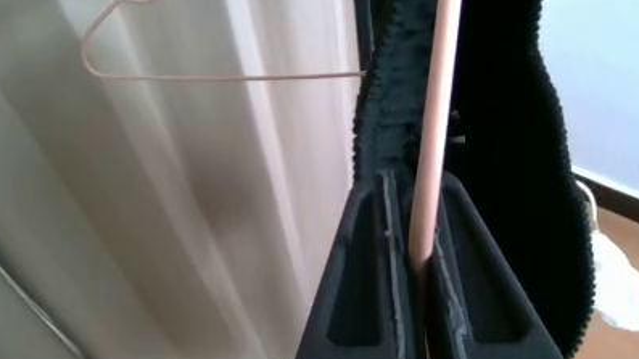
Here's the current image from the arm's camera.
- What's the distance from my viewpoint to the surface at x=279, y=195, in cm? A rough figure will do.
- 102 centimeters
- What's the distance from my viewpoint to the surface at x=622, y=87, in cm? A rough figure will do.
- 144 centimeters
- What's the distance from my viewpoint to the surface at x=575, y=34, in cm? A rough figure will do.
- 146 centimeters
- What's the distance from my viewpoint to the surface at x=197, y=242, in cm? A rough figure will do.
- 96 centimeters
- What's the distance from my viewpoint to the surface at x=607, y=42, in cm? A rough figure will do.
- 141 centimeters
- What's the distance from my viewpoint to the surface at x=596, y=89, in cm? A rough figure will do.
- 150 centimeters
